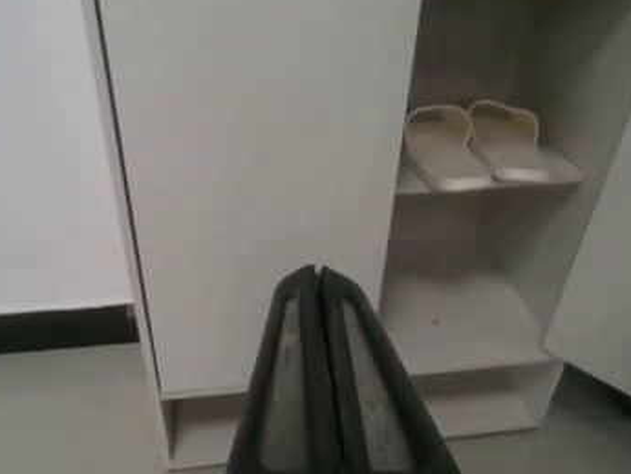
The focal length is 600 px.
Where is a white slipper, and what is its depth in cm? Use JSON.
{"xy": [503, 125], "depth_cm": 73.3}
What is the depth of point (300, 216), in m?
0.573
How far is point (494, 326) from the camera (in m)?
0.818
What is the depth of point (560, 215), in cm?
73.7
